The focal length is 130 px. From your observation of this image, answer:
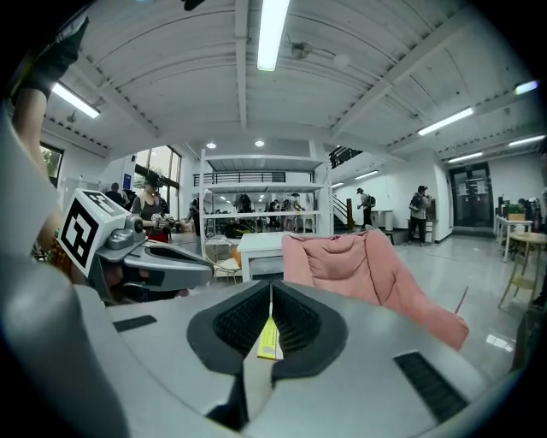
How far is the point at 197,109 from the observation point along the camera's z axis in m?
1.725

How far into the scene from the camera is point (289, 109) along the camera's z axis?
1.981 metres

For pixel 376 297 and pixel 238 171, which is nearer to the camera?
pixel 376 297

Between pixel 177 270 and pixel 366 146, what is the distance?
4078 millimetres

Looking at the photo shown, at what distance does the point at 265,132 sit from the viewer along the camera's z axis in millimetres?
2347

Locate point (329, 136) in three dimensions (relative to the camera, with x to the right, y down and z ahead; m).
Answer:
(1.293, -1.862, 2.497)

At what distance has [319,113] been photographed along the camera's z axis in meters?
2.011

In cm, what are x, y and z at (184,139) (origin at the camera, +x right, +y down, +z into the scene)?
(-186.8, -168.1, 215.3)

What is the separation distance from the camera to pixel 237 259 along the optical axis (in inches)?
56.54

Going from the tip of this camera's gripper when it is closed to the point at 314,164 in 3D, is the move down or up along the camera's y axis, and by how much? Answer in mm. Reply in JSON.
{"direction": "up", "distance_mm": 998}

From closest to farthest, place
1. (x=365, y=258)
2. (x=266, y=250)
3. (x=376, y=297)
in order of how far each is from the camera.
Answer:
(x=376, y=297)
(x=365, y=258)
(x=266, y=250)

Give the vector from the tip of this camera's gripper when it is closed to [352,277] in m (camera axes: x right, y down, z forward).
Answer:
(0.443, 0.270, 0.493)

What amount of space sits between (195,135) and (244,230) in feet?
7.436

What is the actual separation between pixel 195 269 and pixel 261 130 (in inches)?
113.40

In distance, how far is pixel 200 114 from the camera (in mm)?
1850

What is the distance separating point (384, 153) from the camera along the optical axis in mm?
2757

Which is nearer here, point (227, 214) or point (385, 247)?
point (385, 247)

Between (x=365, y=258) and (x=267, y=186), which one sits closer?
(x=365, y=258)

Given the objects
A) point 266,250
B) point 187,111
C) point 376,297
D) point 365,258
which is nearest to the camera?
point 376,297

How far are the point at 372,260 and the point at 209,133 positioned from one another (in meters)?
3.147

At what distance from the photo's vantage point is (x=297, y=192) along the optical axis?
2.500 meters

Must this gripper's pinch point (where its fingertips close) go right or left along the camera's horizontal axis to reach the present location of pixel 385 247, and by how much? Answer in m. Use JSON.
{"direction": "right", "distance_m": 0.637}

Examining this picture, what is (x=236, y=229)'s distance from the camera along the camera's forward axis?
1.896m

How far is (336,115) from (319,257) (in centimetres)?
284.6

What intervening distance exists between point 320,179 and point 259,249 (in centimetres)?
199.7

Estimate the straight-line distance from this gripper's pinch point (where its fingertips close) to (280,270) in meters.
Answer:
1.914

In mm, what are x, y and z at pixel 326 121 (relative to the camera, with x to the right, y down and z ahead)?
(1152, -2047, 2236)
